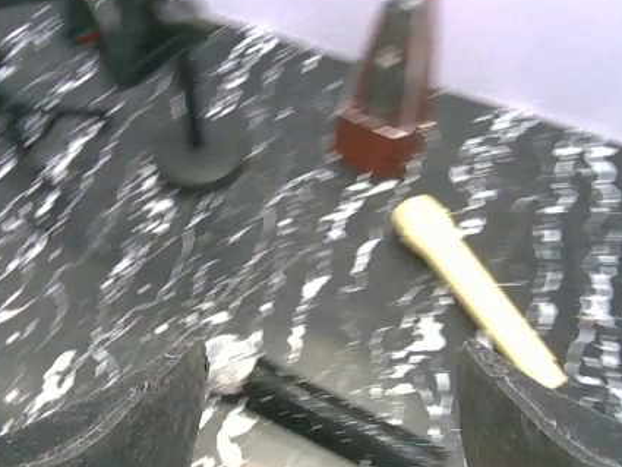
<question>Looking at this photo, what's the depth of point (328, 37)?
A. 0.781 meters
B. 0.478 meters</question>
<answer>A</answer>
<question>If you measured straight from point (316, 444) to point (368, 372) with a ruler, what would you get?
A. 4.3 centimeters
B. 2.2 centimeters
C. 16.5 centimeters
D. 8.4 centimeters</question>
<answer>D</answer>
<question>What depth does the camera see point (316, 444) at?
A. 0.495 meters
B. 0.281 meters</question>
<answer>A</answer>
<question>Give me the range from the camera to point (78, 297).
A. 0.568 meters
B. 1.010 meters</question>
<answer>A</answer>
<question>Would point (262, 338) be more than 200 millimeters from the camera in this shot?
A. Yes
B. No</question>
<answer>A</answer>
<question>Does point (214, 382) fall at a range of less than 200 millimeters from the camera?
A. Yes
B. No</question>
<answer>B</answer>
